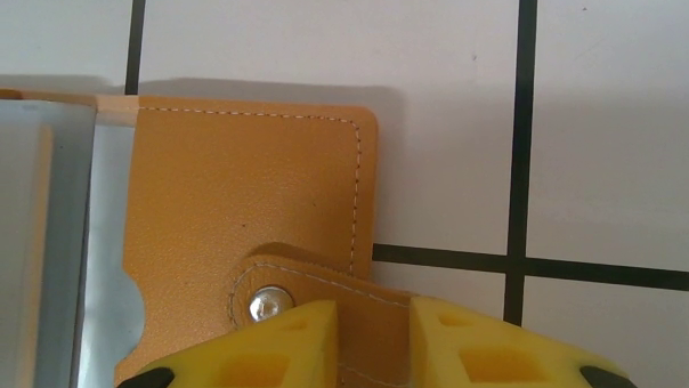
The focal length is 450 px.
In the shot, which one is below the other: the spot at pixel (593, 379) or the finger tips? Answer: the spot at pixel (593, 379)
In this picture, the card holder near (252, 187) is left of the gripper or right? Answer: left
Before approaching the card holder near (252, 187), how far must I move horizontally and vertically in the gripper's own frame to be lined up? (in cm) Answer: 2.7 to the left and 2.1 up
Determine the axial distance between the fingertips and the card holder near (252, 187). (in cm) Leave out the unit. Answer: 1.9
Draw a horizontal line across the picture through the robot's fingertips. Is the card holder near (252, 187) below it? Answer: no
